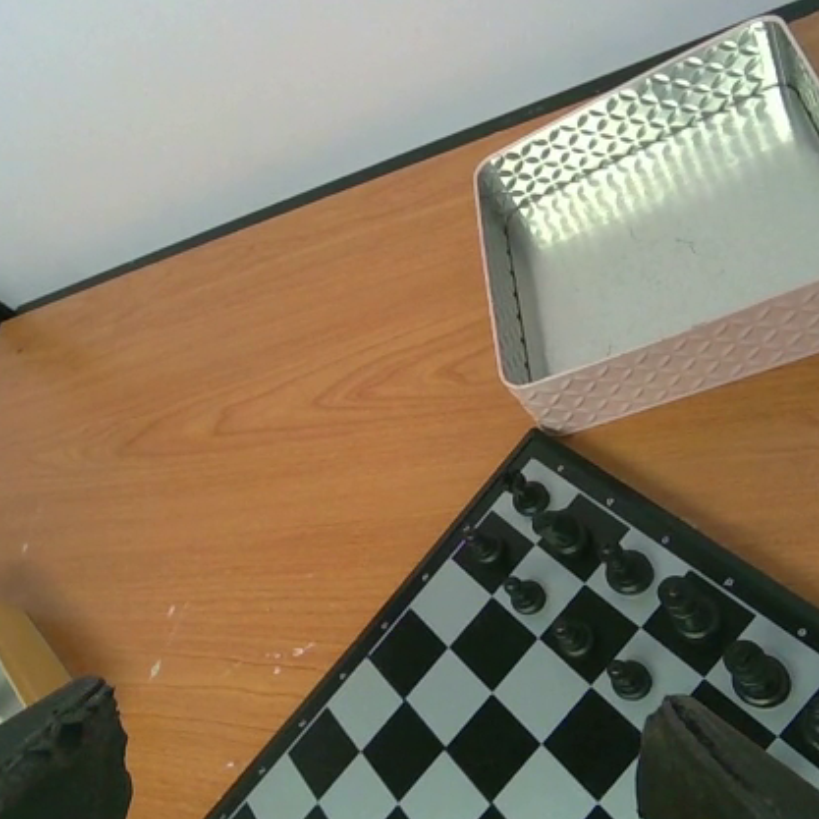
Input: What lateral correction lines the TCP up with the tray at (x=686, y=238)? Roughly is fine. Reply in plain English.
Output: The sideways correction needed to align the end effector with the tray at (x=686, y=238) is 0.16 meters to the right.
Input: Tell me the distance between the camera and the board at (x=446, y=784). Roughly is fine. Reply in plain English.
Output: The board at (x=446, y=784) appears at a camera distance of 0.33 meters.
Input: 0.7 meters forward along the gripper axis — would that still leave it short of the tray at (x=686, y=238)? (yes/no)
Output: no
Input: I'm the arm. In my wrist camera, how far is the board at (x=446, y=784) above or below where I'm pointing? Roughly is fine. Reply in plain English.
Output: The end-effector-frame vertical offset from the gripper line to the board at (x=446, y=784) comes out to 0.21 meters down.
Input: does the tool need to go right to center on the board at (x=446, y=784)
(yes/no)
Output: yes
